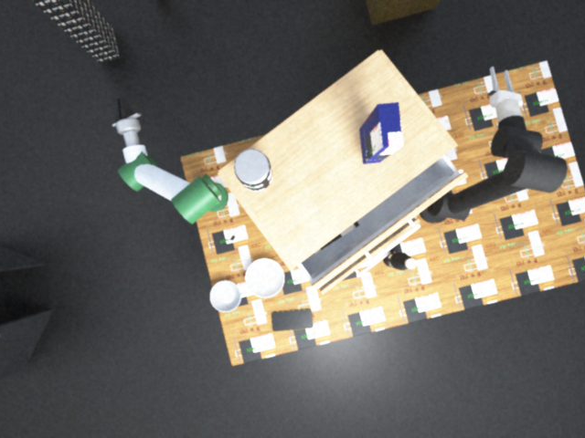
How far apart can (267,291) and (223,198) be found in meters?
0.38

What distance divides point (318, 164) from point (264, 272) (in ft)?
2.27

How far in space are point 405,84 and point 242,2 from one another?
5.587ft

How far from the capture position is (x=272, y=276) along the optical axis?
1.43 meters

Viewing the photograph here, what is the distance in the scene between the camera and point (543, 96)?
4.862 ft

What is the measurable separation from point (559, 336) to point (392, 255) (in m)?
1.43

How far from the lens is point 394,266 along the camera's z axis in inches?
51.92

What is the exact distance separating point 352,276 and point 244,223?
1.479 ft

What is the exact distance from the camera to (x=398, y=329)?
2116 mm

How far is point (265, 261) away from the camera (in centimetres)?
141.6

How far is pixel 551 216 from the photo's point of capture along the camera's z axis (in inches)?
57.71

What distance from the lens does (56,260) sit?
2.09 metres

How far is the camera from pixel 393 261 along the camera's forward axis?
4.290 feet

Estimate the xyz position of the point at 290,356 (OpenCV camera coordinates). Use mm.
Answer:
(-14, 753, 2097)

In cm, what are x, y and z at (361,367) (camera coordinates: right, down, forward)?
(37.1, 80.6, 210.4)

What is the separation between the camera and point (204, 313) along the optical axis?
2.10 m

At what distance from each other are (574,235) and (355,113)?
3.684 ft

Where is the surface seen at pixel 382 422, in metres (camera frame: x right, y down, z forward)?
(0.482, 1.095, 2.096)
